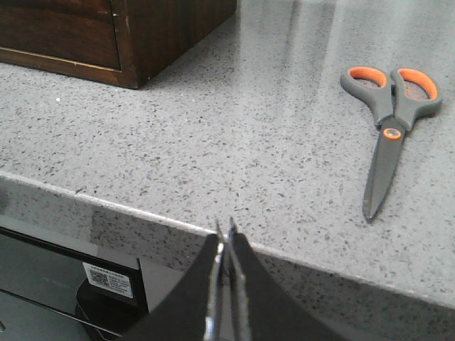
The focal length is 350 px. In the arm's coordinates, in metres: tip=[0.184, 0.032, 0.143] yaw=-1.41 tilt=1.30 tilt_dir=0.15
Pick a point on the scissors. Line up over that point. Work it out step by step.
Scissors: at (390, 121)
Spot straight below the gripper: (229, 325)
Error right in the picture ≈ 0.117 m
Error up in the picture ≈ 0.142 m
Picture right, in the arm's axes = (cos(yaw), sin(yaw)) = (cos(-1.41), sin(-1.41)) = (0.160, -0.987)
Picture up, in the arm's axes = (-sin(yaw), cos(yaw)) = (0.987, 0.160)
Move = error right × picture right + error up × picture up = 0.117 × (0.160, -0.987) + 0.142 × (0.987, 0.160) = (0.159, -0.093) m
New position = tip + move = (0.184, 0.032) + (0.159, -0.093) = (0.343, -0.061) m
Length of the move = √(0.159² + (-0.093)²) = 0.184 m
Lined up already (within 0.02 m)? 0.184 ≥ 0.02, so no
